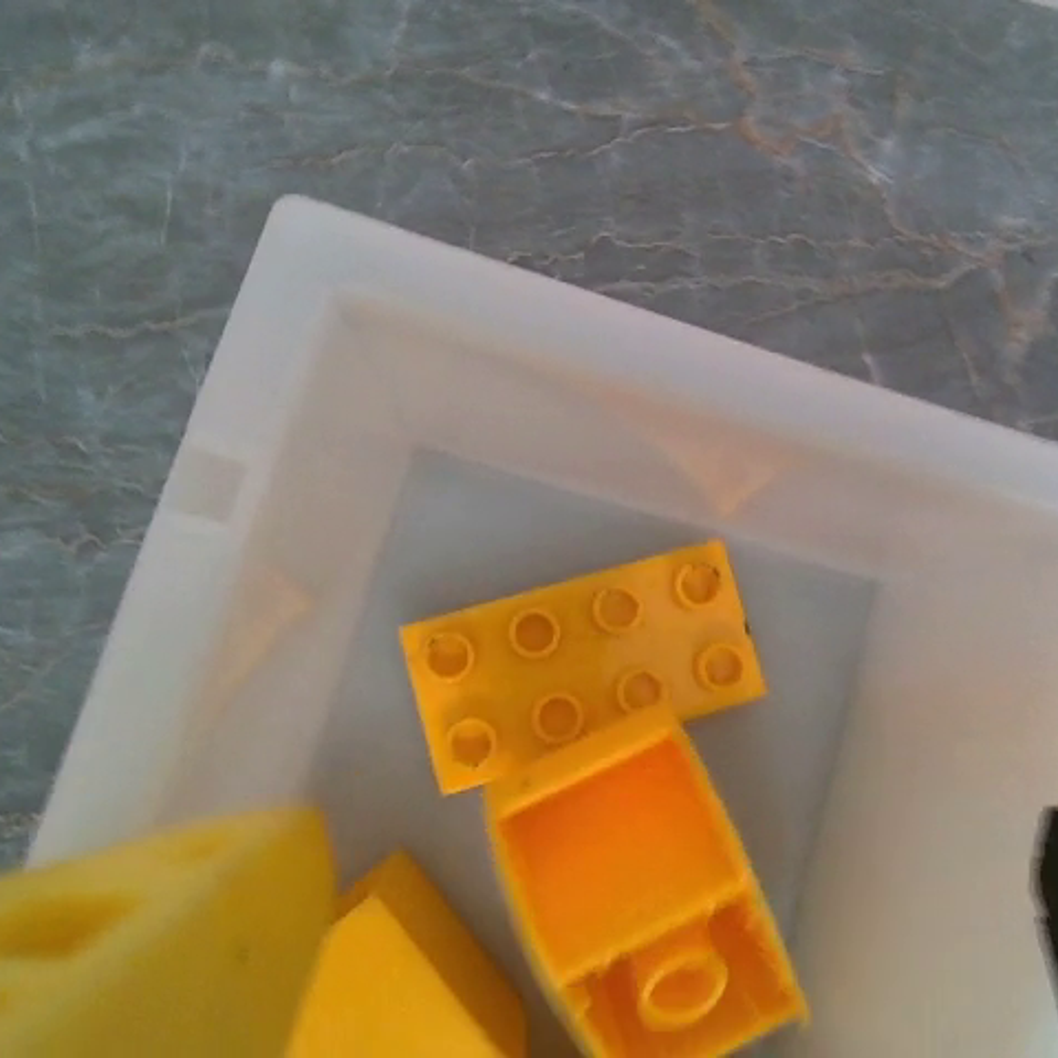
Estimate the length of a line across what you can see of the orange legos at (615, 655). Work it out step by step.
Actual size: about 6.1 cm
Edges: (420, 711), (746, 619)
Apparent size = sqrt((746 - 420)^2 + (711 - 619)^2) = 339 px
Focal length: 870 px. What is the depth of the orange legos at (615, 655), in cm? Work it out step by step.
Distance = focal length * actual size / apparent size = 870 * 6.1 / 339 = 15.7 cm
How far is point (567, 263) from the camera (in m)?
0.185
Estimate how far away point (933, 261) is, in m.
0.199
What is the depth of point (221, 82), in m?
0.178
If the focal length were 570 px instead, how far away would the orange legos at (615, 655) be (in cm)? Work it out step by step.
Distance = focal length * actual size / apparent size = 570 * 6.1 / 339 = 10.3 cm
